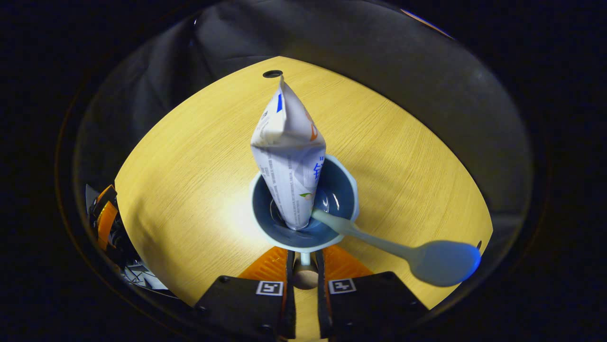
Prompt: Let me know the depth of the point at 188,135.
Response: 0.227 m

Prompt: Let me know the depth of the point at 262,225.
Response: 0.092 m

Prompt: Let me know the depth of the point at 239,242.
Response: 0.162 m

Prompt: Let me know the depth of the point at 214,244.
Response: 0.157 m

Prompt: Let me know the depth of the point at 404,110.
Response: 0.270 m

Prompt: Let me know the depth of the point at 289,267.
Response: 0.082 m

